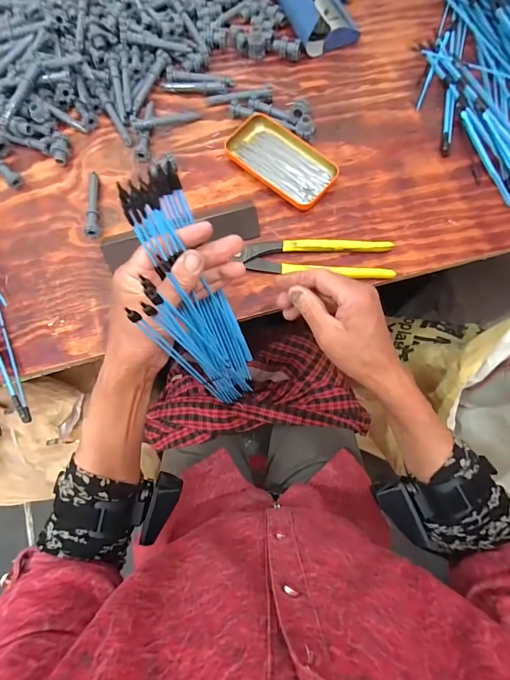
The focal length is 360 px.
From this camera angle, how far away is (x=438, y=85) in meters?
0.510

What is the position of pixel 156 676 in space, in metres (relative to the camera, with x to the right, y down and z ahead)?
(-0.052, 0.175, 0.186)

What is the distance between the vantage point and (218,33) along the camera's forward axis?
1.732 ft

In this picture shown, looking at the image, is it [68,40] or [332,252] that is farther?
[68,40]

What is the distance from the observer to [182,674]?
0.606 ft

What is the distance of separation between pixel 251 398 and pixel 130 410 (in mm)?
285

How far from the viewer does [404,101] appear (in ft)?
1.660

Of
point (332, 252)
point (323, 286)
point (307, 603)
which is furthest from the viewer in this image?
point (332, 252)

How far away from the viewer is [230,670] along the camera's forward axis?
177mm

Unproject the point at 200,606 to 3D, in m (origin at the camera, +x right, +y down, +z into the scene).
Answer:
(-0.036, 0.175, 0.233)

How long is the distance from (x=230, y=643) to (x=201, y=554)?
0.108 m

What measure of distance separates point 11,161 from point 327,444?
2.038 feet

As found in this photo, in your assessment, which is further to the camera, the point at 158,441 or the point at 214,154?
the point at 158,441

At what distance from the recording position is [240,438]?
634mm

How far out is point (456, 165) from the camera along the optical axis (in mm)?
475

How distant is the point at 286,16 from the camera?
1.748ft

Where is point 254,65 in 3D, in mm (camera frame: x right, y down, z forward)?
(0, -412, 535)

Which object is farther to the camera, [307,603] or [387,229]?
[387,229]

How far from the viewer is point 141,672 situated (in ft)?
0.611

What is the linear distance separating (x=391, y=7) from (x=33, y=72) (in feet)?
1.793

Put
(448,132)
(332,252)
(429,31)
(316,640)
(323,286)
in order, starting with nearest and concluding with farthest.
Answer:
(316,640), (323,286), (332,252), (448,132), (429,31)

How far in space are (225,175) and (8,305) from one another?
1.059ft

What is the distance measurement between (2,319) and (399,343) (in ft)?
2.492
